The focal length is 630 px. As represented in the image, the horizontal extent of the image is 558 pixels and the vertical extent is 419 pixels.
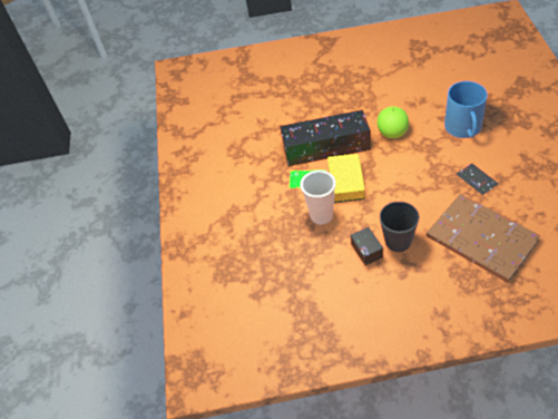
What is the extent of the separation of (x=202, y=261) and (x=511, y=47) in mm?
1034

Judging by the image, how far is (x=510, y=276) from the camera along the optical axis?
1249 mm

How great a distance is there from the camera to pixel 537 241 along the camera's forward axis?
130.9cm

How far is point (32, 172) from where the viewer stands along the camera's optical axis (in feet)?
8.263

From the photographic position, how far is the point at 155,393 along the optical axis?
187.6 cm

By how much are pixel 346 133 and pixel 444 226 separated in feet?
1.059

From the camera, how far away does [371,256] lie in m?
1.310

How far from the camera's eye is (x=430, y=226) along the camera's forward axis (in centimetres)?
136.9

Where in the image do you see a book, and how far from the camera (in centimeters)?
[483,237], 131.5 centimeters

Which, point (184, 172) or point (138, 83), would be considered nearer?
point (184, 172)

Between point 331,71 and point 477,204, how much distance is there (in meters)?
0.592

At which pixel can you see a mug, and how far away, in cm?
(465, 116), 146.6 cm

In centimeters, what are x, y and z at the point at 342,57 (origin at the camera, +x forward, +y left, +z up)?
(176.6, -17.9, 42.5)

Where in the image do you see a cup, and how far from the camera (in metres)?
(399, 222), 1.352 metres

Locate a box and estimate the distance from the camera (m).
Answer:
(366, 246), 1.312 m

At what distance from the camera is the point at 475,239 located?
4.319 feet

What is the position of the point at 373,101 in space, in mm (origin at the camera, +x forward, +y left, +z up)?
(1639, -247, 280)

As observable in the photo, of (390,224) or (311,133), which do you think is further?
(311,133)

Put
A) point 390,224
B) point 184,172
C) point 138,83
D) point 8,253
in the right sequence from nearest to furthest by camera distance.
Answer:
point 390,224 < point 184,172 < point 8,253 < point 138,83

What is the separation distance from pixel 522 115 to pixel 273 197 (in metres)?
0.658

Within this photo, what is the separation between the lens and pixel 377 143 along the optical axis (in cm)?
154.5
